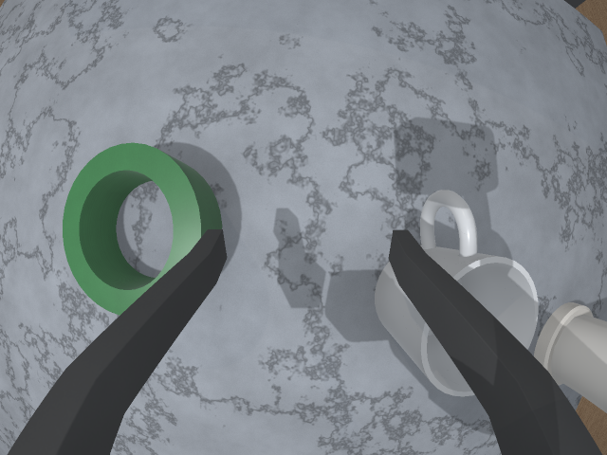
Compare the depth of the spot at 603,217 and the mug seen at 484,282; which is closer to the camera? Format: JSON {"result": "mug seen at 484,282"}
Estimate the distance that separates the spot at 603,217 and the mug seen at 484,282. (in centimetres) Format: JSON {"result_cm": 23.2}
Say which is more distant from the camera: the spot at 193,359 or the spot at 488,334. Format: JSON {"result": "spot at 193,359"}
What depth would a depth sensor at the camera report for the spot at 213,372 (centimetres)? Format: JSON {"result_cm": 21.1}
